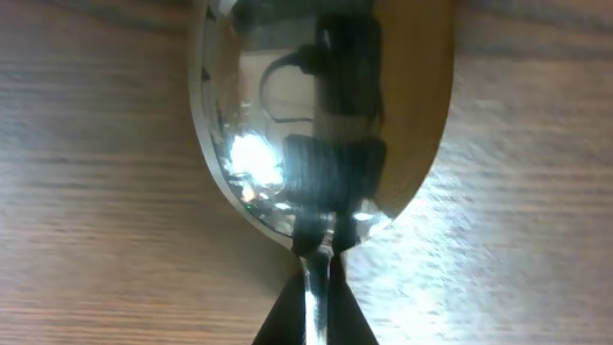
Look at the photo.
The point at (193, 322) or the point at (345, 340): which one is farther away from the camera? The point at (193, 322).
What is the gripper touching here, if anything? The spoon's handle
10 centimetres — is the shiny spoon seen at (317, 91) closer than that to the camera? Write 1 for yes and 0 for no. 1
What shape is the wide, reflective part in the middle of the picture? It is a rounded oval that narrows towards the bottom.
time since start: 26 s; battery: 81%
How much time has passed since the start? 26 seconds
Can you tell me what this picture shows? A close-up of a shiny metal spoon over a brown wood-grain surface, with dark gripper tips at its handle.
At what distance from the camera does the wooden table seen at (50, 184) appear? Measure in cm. 8.3 centimetres.
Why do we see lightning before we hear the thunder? Light travels much faster than sound, so the flash reaches us first.
